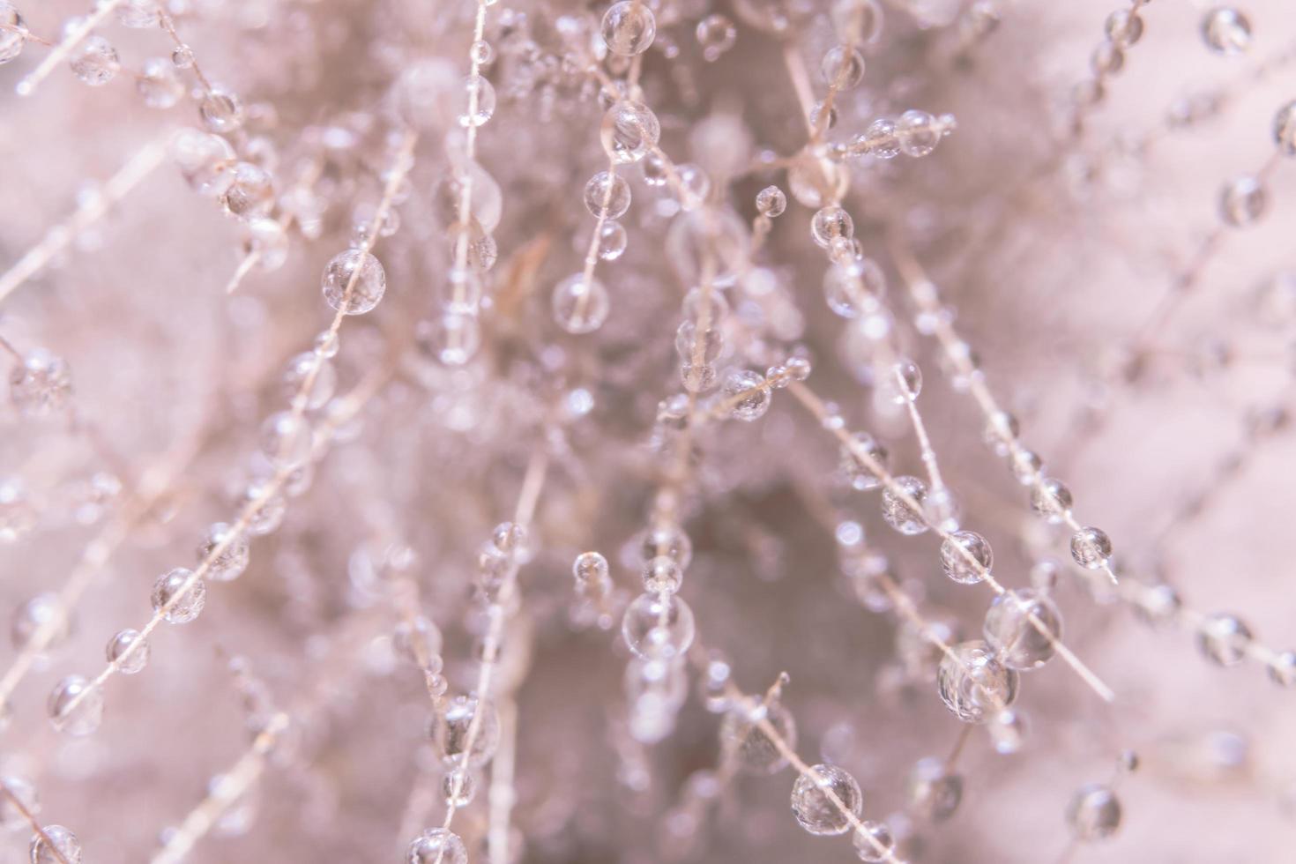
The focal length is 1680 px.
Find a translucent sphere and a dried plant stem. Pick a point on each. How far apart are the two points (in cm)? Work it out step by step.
Translucent sphere: pixel (1022, 629), depth ≈ 9.7 cm
Dried plant stem: pixel (965, 366), depth ≈ 11.2 cm
Offset in the image plane ≈ 1.6 cm
Depth offset = 11.2 - 9.7 = 1.5 cm
Straight-line distance = √(offset in the image plane² + depth offset²) = √(1.6² + 1.5²) = 2.2 cm
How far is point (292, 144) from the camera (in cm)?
11.8
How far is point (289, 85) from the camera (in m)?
0.121
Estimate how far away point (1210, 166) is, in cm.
13.5
